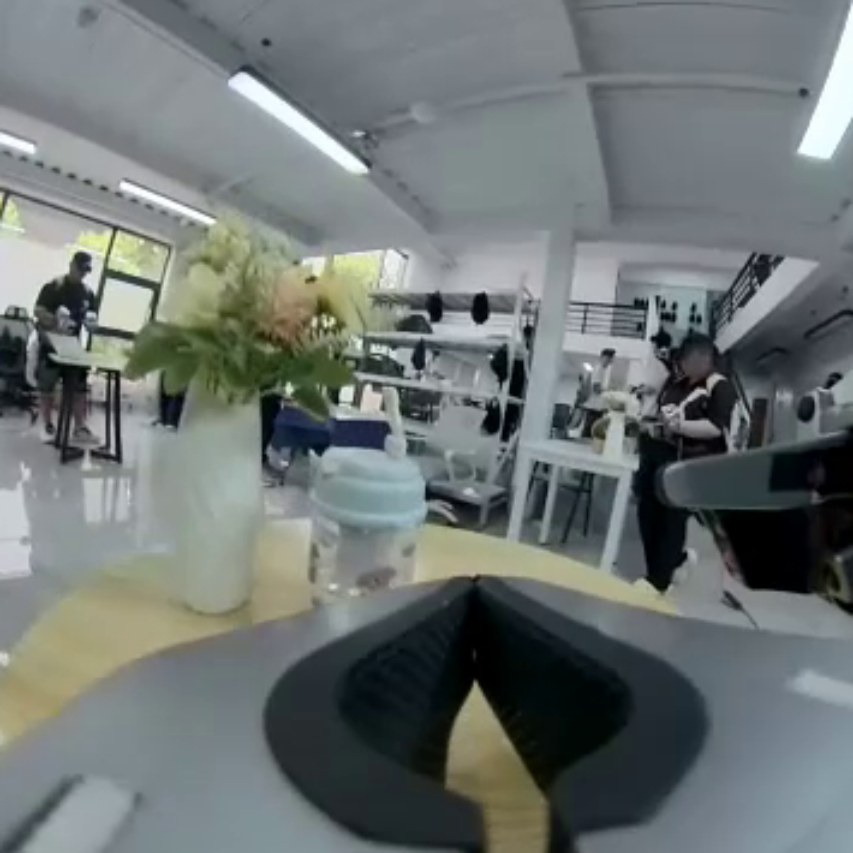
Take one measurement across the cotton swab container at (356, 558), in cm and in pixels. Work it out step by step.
Actual size ≈ 8.6 cm
Opposite edges: (312, 524), (422, 528)
Apparent size = sqrt((422 - 312)^2 + (528 - 524)^2) = 110 px
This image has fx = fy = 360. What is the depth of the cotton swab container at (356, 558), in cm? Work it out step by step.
Depth = focal length * actual size / apparent size = 360 * 8.6 / 110 = 28.1 cm
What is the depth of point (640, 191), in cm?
275.7
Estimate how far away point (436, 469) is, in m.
2.640
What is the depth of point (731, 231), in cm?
268.6
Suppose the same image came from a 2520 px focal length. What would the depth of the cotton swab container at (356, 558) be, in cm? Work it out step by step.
Depth = focal length * actual size / apparent size = 2520 * 8.6 / 110 = 197.0 cm
